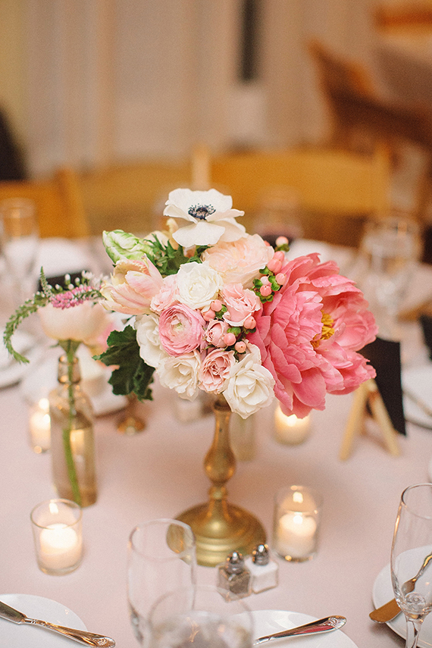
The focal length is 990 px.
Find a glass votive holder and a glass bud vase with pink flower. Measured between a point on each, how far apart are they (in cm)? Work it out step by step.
Glass votive holder: pixel (296, 523), depth ≈ 90.7 cm
Glass bud vase with pink flower: pixel (72, 433), depth ≈ 94.3 cm
Offset in the image plane ≈ 22.5 cm
Depth offset = 94.3 - 90.7 = 3.6 cm
Total distance = sqrt(offset in the image plane^2 + depth offset^2) = sqrt(22.5^2 + 3.6^2) = 22.8 cm
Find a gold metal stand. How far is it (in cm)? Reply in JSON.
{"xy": [218, 512], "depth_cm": 93.2}
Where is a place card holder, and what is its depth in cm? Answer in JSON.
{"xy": [379, 399], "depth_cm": 107.7}
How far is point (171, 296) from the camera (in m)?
0.802
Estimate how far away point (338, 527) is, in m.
0.967
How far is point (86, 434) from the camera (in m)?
0.950
